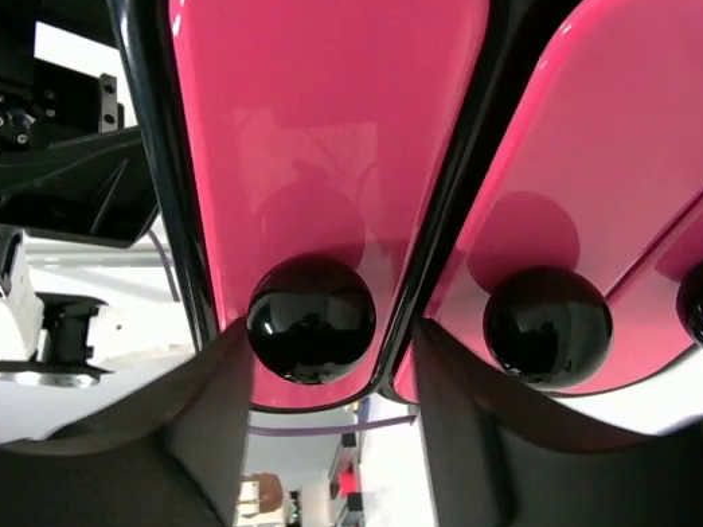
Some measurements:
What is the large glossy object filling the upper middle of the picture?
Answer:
It is a pink panel with a black border, like a drawer front.
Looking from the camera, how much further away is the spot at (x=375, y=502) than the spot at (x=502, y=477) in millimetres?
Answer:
The spot at (x=375, y=502) is farther by 735 millimetres.
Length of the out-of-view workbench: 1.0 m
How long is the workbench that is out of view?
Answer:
The workbench is 1.0 m long.
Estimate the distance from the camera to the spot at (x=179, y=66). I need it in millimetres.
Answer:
Looks like 88 millimetres.
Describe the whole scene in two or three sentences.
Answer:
Two dark gripper fingers reach up from the bottom of the view toward glossy pink panels with black edges and round black knobs. Black and white equipment is visible on the left, and part of a bright room shows in the background at the bottom.
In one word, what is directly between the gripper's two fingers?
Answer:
Knob
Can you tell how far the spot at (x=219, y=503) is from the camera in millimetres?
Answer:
Roughly 99 millimetres.
